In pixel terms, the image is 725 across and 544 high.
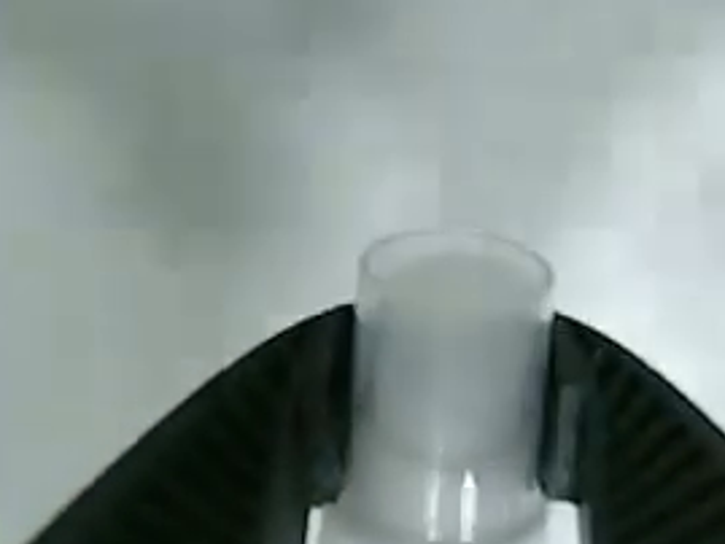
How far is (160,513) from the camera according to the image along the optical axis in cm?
10.8

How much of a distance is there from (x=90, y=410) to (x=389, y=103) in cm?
6.4

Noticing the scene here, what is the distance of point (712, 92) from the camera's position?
138 mm

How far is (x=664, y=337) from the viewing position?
0.518ft

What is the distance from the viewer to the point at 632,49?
0.137m

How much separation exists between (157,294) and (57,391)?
0.075ft

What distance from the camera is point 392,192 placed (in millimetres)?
151

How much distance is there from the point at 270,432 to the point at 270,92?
0.153 ft

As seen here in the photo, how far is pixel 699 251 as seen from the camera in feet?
0.484

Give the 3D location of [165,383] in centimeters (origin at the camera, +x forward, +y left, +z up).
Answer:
(17.4, 2.7, -1.5)

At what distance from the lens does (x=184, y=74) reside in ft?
0.485

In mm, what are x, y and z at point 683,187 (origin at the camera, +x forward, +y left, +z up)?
(144, -39, 10)

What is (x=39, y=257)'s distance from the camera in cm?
16.5

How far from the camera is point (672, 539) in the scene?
10.2cm

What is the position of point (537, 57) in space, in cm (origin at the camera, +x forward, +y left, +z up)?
(14.0, -2.0, 2.5)

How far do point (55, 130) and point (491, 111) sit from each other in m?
0.054
